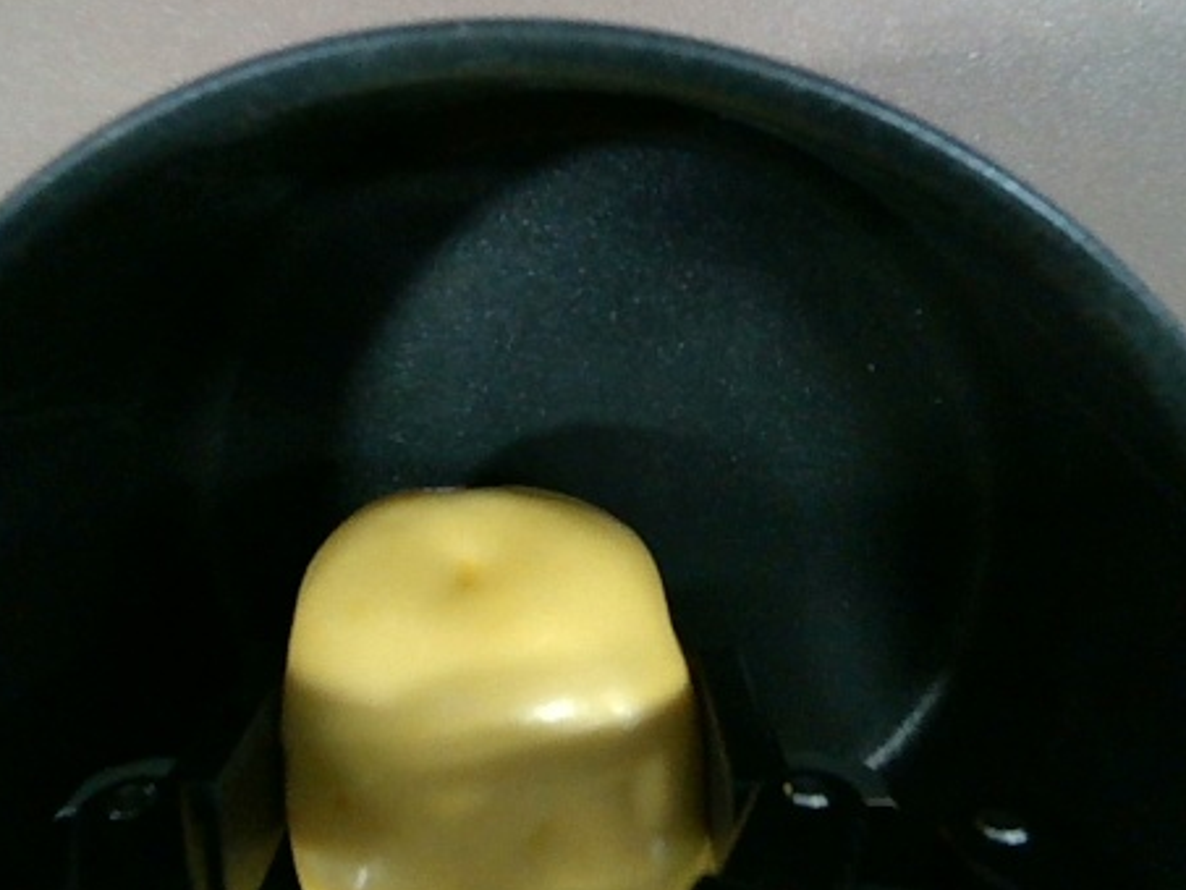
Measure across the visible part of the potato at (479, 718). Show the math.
Real size ≈ 5.8 cm
Opposite edges: (281, 718), (702, 718)
Size in pixels = 702 - 281 = 421 px
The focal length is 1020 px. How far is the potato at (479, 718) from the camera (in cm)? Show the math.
Depth = focal length * real size / size in pixels = 1020 * 5.8 / 421 = 14.1 cm
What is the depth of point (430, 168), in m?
0.175
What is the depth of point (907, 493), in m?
0.180
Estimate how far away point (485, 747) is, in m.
0.133
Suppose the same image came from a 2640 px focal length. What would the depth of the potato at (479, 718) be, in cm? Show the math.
Depth = focal length * real size / size in pixels = 2640 * 5.8 / 421 = 36.4 cm
